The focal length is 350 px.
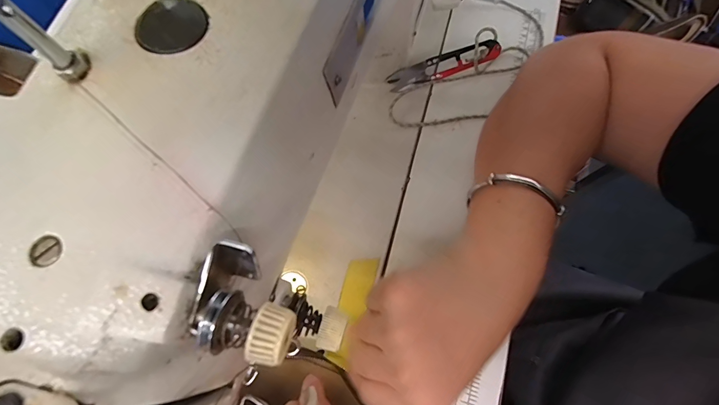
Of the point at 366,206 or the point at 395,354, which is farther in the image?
the point at 366,206

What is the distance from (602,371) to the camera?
28.7cm

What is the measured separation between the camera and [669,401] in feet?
0.769

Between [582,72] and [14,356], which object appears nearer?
[14,356]

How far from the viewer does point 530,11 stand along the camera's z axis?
1.252ft

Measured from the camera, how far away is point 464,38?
1.224 feet

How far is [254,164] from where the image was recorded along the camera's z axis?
4.16 inches

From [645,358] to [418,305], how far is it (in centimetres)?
19.5

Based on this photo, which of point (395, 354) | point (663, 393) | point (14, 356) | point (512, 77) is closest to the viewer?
point (14, 356)

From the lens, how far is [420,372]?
0.606 ft

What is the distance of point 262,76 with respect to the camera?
107 mm

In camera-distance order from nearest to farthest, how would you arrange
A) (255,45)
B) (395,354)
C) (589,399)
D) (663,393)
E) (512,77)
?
1. (255,45)
2. (395,354)
3. (663,393)
4. (589,399)
5. (512,77)

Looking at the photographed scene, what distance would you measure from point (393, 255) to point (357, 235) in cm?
3.6

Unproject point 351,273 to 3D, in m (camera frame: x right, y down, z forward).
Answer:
(-0.007, 0.062, 0.303)

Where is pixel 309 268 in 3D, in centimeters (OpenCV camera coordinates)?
(-4.3, 5.8, 30.4)

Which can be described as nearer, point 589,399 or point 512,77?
point 589,399

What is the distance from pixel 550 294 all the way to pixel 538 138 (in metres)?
0.224

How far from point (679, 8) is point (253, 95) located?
0.802 metres

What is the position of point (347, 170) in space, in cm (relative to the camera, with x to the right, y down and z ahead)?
(-1.2, -3.0, 33.2)

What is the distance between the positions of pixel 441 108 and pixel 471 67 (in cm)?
5.0

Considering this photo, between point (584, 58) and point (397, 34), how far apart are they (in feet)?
0.486

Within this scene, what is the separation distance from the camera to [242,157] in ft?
0.334

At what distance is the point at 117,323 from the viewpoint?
0.081 metres
